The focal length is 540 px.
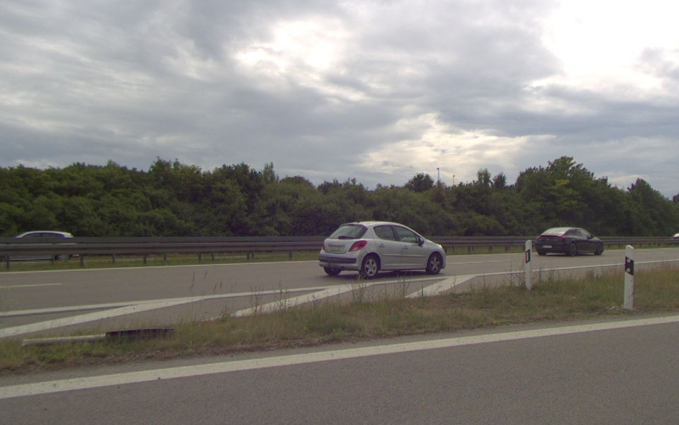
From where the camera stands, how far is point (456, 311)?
26.2ft

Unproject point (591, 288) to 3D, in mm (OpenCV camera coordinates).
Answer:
(5173, 1490, 11018)

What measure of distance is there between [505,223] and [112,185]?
45787 millimetres

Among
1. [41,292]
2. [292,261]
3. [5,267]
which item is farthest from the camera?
[5,267]

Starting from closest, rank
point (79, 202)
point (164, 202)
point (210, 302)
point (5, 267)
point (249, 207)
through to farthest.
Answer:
point (210, 302) → point (5, 267) → point (79, 202) → point (164, 202) → point (249, 207)

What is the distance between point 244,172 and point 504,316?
39.0 meters

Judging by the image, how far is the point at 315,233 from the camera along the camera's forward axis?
1298 cm

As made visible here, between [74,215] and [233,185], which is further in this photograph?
[233,185]

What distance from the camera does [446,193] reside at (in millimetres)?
65419

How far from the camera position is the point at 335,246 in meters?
13.3

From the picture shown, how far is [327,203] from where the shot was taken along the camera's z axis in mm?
47608

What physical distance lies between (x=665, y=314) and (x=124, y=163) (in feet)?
127

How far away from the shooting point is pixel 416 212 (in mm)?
55349

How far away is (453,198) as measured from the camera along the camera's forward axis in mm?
67471

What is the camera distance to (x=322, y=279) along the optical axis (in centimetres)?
1250

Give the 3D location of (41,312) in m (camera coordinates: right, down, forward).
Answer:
(-4.34, 1.40, 7.90)

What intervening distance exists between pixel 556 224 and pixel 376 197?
3074cm

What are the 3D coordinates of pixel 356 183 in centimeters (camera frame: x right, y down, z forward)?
(186, -305, 5808)

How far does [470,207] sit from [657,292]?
54.7 m

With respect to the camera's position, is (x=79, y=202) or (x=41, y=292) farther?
(x=79, y=202)

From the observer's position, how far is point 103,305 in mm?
8703

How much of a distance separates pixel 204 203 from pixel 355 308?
35786 millimetres
